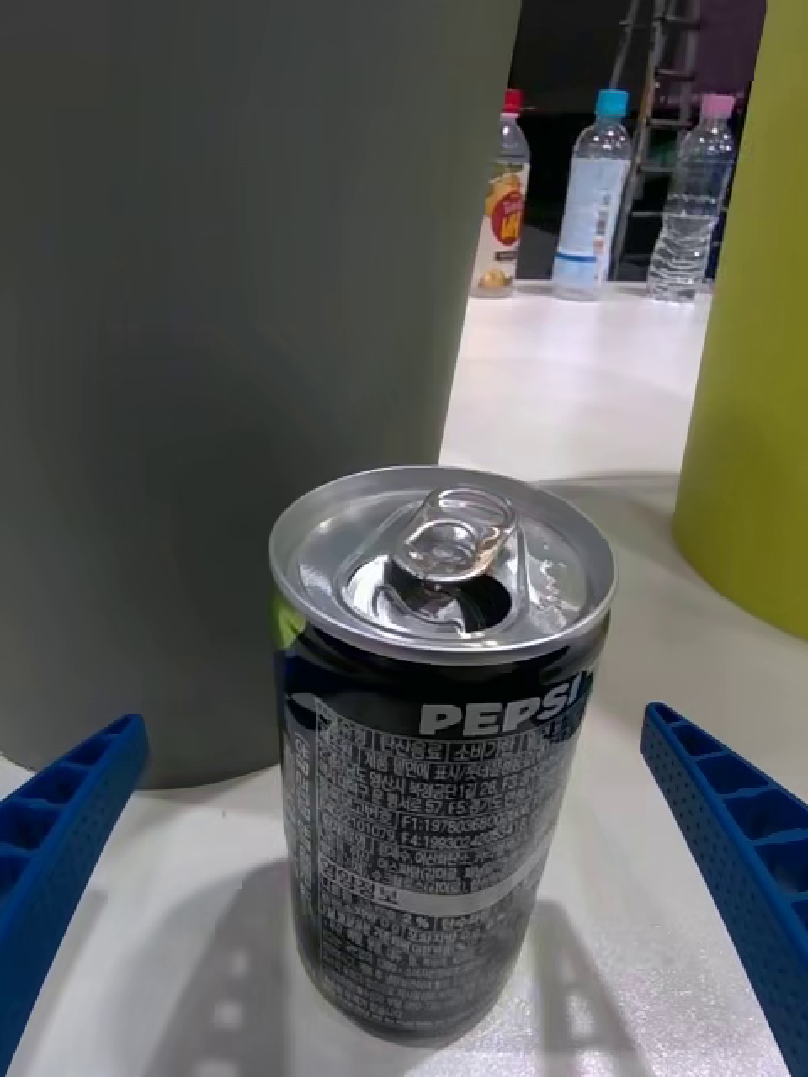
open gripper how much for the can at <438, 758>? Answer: 1.8 in
